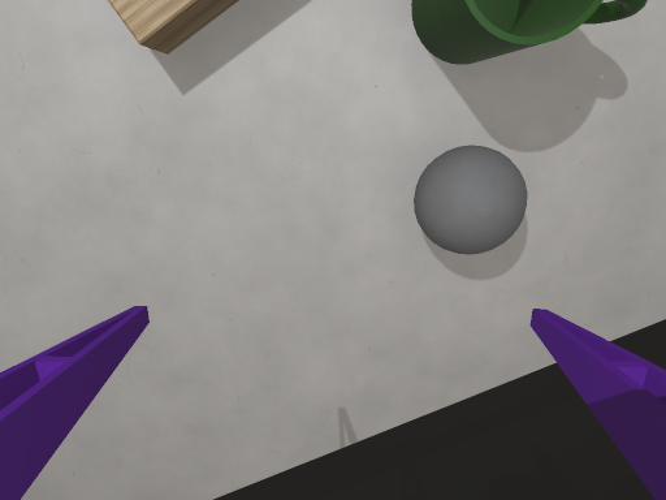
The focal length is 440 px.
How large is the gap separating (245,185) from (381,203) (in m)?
0.10

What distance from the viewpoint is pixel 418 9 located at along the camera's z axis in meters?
0.25

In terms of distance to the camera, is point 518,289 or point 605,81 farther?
point 518,289

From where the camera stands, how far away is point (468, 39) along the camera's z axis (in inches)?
8.26

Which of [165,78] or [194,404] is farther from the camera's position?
[194,404]

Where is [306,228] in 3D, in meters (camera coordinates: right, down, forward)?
(-0.019, -0.015, 0.307)

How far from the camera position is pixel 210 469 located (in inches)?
14.58

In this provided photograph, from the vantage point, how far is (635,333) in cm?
103.4

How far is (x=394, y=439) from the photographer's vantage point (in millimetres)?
1109

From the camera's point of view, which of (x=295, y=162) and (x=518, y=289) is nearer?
(x=295, y=162)

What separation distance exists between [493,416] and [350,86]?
104.6 centimetres

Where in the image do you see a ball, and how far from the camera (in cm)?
[470, 199], 23.8 cm

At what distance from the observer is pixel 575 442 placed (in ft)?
3.71

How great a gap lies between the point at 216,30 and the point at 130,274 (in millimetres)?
175

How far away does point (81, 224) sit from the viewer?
30.1 cm

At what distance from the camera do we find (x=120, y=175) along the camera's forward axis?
291 millimetres

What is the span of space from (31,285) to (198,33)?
0.21 m

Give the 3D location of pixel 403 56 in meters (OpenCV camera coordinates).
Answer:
(0.045, -0.122, 0.274)
